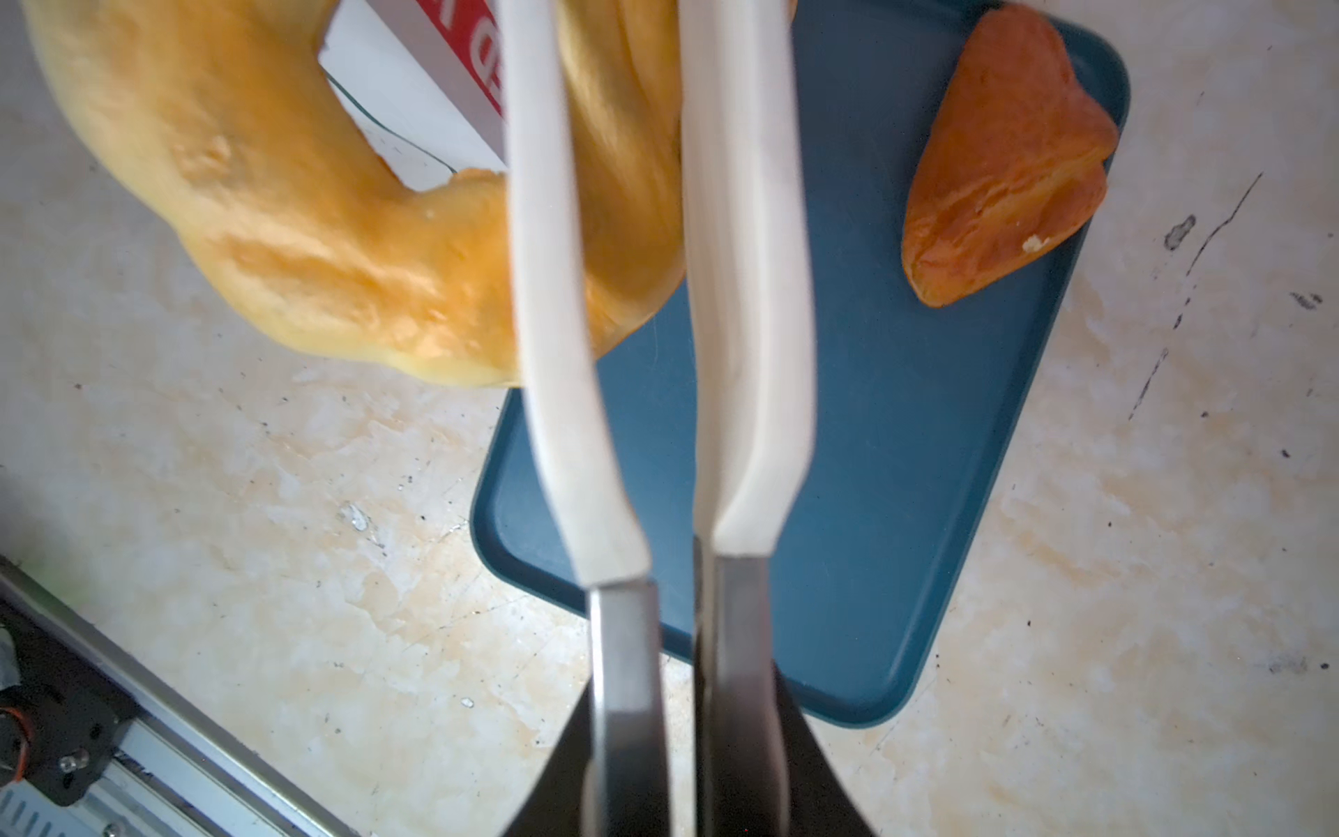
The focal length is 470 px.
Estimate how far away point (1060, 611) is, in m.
0.267
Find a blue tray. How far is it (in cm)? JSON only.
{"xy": [923, 376], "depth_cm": 26.5}
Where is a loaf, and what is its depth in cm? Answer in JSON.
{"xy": [1011, 178], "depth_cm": 22.2}
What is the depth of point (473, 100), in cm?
16.2
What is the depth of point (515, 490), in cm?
28.2
